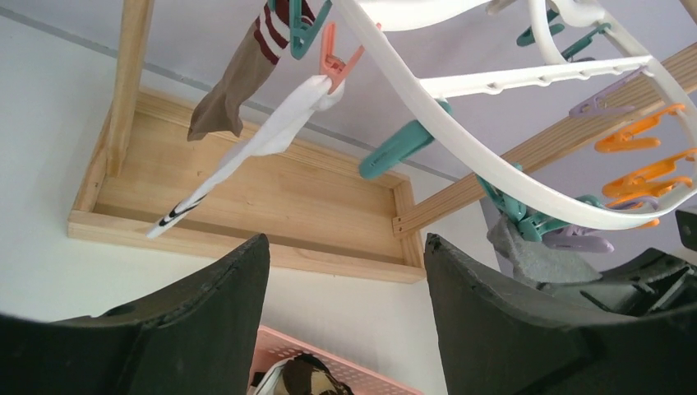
Would you say point column 27, row 259 is behind point column 213, row 335, depth-wise, from the camera's view? Answer yes or no.
=> yes
Estimate the distance from the camera to point column 122, row 271. [meters]
=> 0.450 m
Estimate the camera's range to point column 404, row 318. [meters]
=> 0.672 m
Estimate how far from the lens point column 337, row 197 is. [meters]
=> 0.715 m
What depth does the camera see point column 273, row 260 at (meters)?
=> 0.547 m
does the camera sit more than 0.2 m from point column 126, row 105
Answer yes or no.
=> yes
